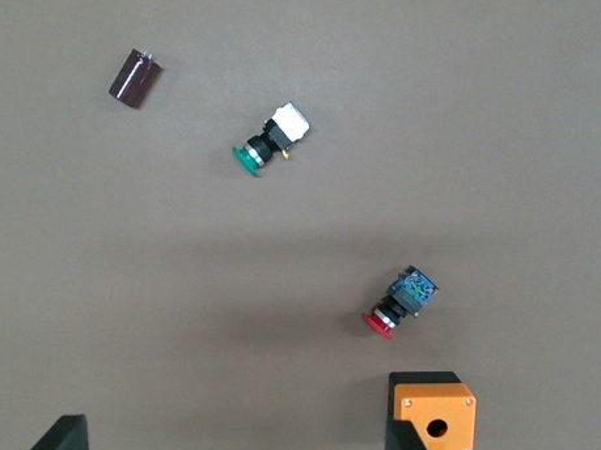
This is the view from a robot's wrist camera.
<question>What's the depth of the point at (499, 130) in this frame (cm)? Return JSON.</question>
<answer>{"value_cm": 54.7}</answer>
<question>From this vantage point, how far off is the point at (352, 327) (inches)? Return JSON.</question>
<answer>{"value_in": 22.5}</answer>
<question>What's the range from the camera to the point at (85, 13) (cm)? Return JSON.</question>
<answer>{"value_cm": 51.3}</answer>
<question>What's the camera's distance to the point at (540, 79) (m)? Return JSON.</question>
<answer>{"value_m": 0.541}</answer>
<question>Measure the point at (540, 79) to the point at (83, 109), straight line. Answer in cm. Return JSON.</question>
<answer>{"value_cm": 47.8}</answer>
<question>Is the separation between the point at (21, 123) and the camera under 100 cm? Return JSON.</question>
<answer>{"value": true}</answer>
